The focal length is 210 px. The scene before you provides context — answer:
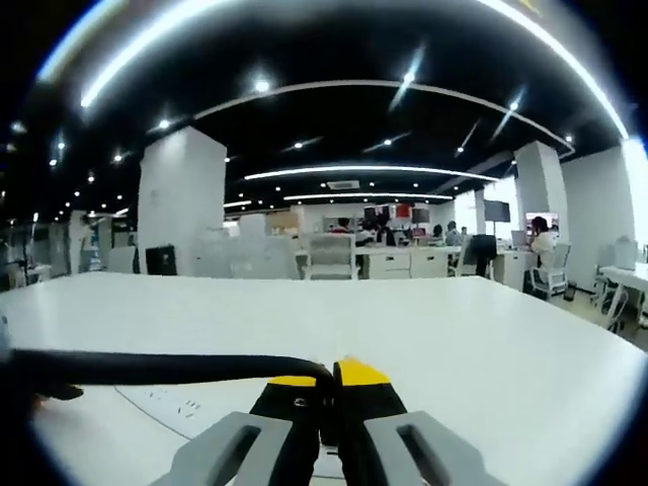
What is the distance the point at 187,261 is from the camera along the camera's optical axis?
2317 mm

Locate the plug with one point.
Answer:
[329,411]

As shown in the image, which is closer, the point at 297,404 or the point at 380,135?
the point at 297,404

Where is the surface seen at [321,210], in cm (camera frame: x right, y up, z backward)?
(-12.9, 111.8, -512.8)

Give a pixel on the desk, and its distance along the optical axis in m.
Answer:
(455, 323), 0.316 m

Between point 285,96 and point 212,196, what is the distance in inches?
72.41

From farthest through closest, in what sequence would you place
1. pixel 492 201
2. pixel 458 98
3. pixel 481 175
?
pixel 481 175
pixel 492 201
pixel 458 98

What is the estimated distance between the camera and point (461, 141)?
323.7cm

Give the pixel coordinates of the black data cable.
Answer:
[162,367]

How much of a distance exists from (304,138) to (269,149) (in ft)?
2.711

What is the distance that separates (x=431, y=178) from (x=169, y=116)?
5.622 m

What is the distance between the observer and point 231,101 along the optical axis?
2003mm

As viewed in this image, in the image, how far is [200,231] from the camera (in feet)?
8.435

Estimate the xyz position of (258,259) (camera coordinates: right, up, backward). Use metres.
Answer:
(-0.314, -0.016, -0.960)

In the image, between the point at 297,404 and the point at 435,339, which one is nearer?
the point at 297,404

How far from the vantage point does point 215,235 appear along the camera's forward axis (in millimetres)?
2214

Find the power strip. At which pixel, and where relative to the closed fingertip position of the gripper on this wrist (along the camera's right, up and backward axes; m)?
(178,405), offset (-0.152, -0.087, -0.002)

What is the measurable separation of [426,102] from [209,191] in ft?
11.614

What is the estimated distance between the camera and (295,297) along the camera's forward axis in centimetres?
53.7

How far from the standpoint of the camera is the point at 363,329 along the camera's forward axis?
33.3 cm

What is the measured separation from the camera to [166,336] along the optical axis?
265 millimetres
